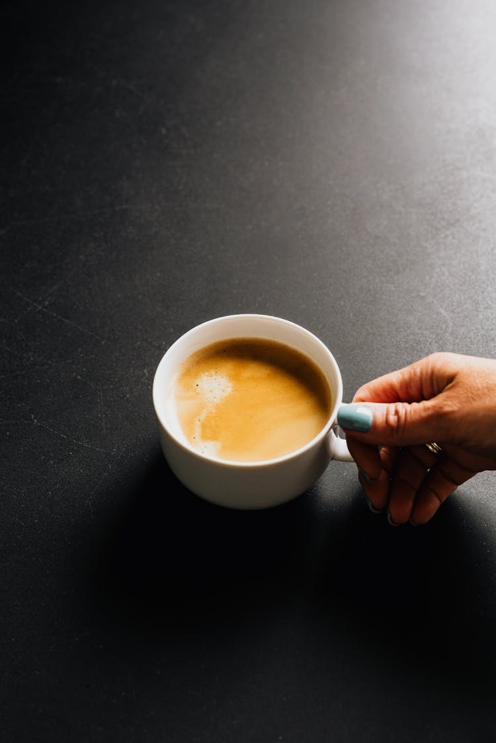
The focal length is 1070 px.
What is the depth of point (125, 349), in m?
0.65
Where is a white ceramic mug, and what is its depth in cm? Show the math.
Position in the image: (250, 473)
Opposite edges: (225, 317), (263, 507)
Span in pixels = √((263 − 225)² + (507 − 317)²) = 194 px
Physical span ≈ 9.8 cm
Distance from the camera = focal length × physical span ÷ span in pixels = 1070 × 9.8 ÷ 194 = 54.1 cm
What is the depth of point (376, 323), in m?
0.66
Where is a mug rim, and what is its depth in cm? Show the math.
Position in the image: (256, 462)
Opposite edges: (153, 405), (342, 382)
Span in pixels = √((342 − 153)² + (405 − 382)²) = 190 px
Physical span ≈ 9.3 cm
Distance from the camera = focal length × physical span ÷ span in pixels = 1070 × 9.3 ÷ 190 = 52.4 cm
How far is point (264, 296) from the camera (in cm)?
67.9
